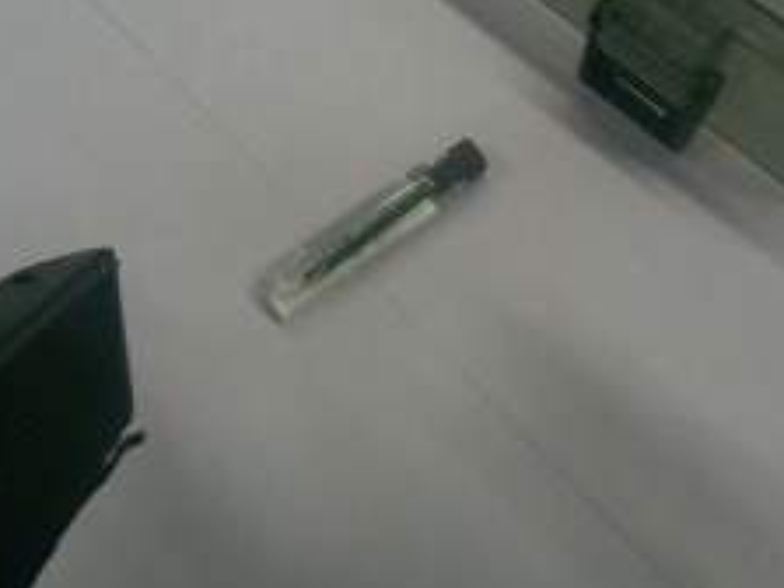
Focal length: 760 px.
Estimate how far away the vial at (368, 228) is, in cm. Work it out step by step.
Actual size ≈ 5.3 cm
Edge pixels: (263, 301), (482, 151)
Apparent size = √((482 − 263)² + (301 − 151)²) = 265 px
Depth = focal length × actual size / apparent size = 760 × 5.3 / 265 = 15.2 cm
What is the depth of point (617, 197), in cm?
15.6
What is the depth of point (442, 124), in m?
0.17
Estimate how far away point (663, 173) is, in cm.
15.6
